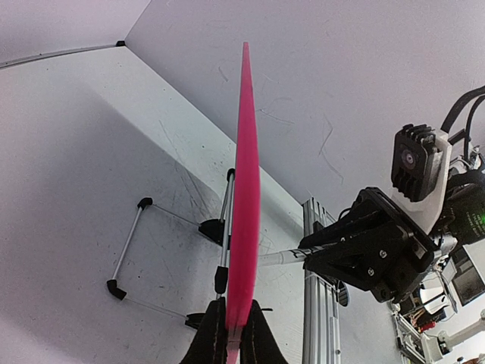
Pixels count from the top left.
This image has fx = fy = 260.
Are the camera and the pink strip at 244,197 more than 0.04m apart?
Yes
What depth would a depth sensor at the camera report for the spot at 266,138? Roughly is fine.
Around 0.71m.
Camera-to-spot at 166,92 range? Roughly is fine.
It's 0.61m away.
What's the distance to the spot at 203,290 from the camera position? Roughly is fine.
It's about 0.33m away.
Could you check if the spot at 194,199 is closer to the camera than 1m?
Yes
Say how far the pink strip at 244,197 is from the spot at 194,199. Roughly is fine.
roughly 0.39m
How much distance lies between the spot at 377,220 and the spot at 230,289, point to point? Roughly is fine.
approx 0.18m
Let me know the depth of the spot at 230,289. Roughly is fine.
Looks like 0.07m.
